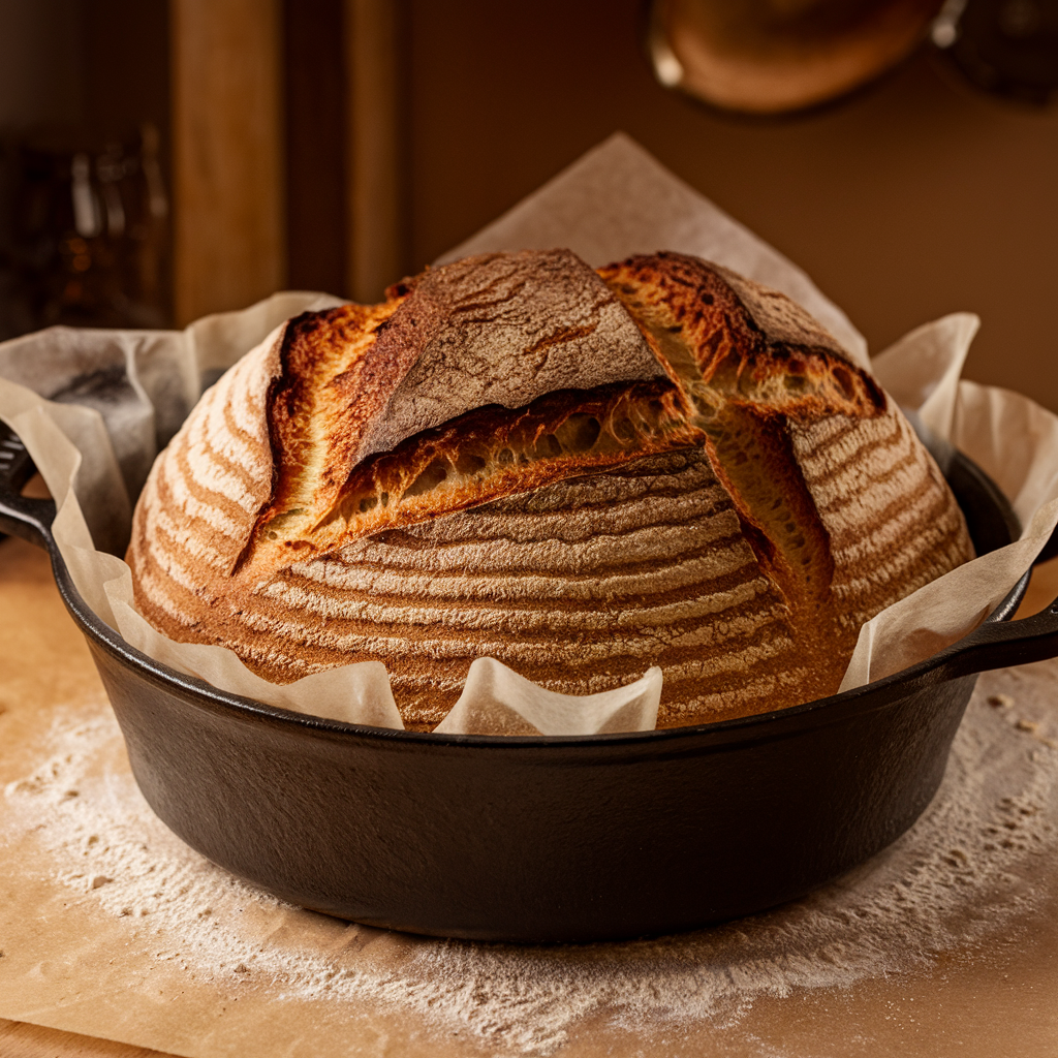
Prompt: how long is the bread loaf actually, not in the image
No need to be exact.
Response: 0.22 m

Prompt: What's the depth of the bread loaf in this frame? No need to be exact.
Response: 0.55 m

